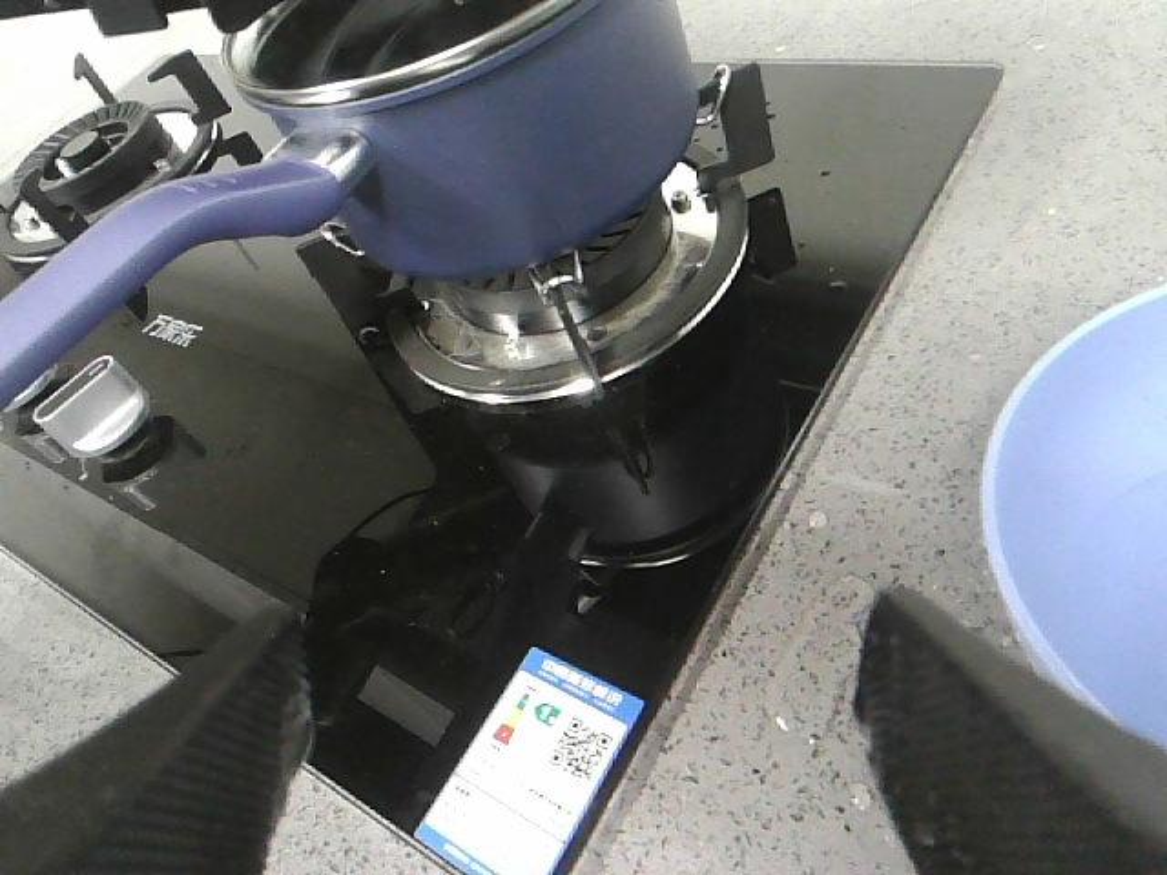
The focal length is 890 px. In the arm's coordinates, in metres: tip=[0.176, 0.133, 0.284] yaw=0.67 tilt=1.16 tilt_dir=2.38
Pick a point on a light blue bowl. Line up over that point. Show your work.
Light blue bowl: at (1076, 465)
Going straight down, the gripper lands: below the picture
Gap right in the picture ≈ 0.102 m
Gap up in the picture ≈ 0.100 m
Picture right, in the arm's axes = (cos(yaw), sin(yaw)) = (cos(0.67), sin(0.67)) = (0.784, 0.621)
Picture up, in the arm's axes = (-sin(yaw), cos(yaw)) = (-0.621, 0.784)
Move = gap right · picture right + gap up · picture up = 0.102 · (0.784, 0.621) + 0.100 · (-0.621, 0.784) = (0.018, 0.142) m
Goal = tip + move = (0.176, 0.133) + (0.018, 0.142) = (0.194, 0.275) m
Distance to move = √(0.018² + 0.142²) = 0.143 m
Lined up to begin with (within 0.02 m)? 0.143 ≥ 0.02, so no
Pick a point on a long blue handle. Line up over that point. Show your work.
Long blue handle: at (285, 195)
Going straight down, the gripper lands: below the picture
Gap right in the picture ≈ -0.098 m
Gap up in the picture ≈ 0.186 m
Picture right, in the arm's axes = (cos(yaw), sin(yaw)) = (cos(0.67), sin(0.67)) = (0.784, 0.621)
Picture up, in the arm's axes = (-sin(yaw), cos(yaw)) = (-0.621, 0.784)
Move = gap right · picture right + gap up · picture up = -0.098 · (0.784, 0.621) + 0.186 · (-0.621, 0.784) = (-0.192, 0.085) m
Goal = tip + move = (0.176, 0.133) + (-0.192, 0.085) = (-0.016, 0.218) m
Distance to move = √((-0.192)² + 0.085²) = 0.210 m
Lined up to begin with (within 0.02 m)? 0.210 ≥ 0.02, so no
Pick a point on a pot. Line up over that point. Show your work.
Pot: at (480, 155)
Going straight down, the gripper lands: below the picture
Gap right in the picture ≈ -0.044 m
Gap up in the picture ≈ 0.211 m
Picture right, in the arm's axes = (cos(yaw), sin(yaw)) = (cos(0.67), sin(0.67)) = (0.784, 0.621)
Picture up, in the arm's axes = (-sin(yaw), cos(yaw)) = (-0.621, 0.784)
Move = gap right · picture right + gap up · picture up = -0.044 · (0.784, 0.621) + 0.211 · (-0.621, 0.784) = (-0.166, 0.138) m
Goal = tip + move = (0.176, 0.133) + (-0.166, 0.138) = (0.010, 0.271) m
Distance to move = √((-0.166)² + 0.138²) = 0.216 m
Lined up to begin with (within 0.02 m)? 0.216 ≥ 0.02, so no
